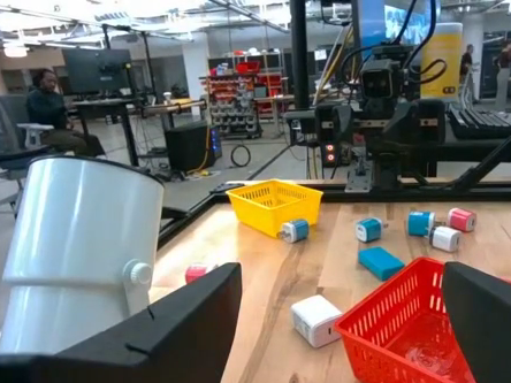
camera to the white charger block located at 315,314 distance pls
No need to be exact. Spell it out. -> thirty-six centimetres
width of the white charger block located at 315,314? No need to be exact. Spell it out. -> five centimetres
